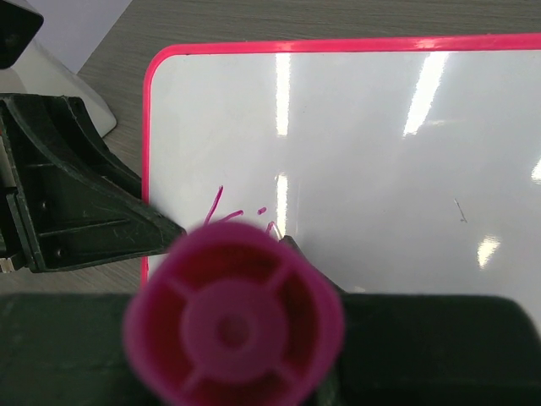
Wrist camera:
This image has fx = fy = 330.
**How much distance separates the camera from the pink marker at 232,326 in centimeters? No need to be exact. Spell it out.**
Four centimetres

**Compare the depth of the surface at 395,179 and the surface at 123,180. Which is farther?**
The surface at 123,180

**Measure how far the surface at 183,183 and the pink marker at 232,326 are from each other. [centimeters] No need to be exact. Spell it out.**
Seventeen centimetres

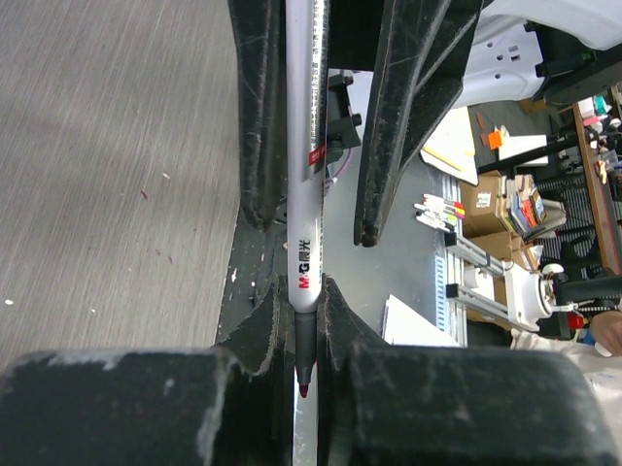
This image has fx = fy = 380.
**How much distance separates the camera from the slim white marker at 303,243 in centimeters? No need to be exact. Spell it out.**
Eleven centimetres

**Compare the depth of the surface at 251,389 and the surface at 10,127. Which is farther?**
The surface at 10,127

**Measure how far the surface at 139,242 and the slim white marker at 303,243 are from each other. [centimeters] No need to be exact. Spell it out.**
Thirty-three centimetres

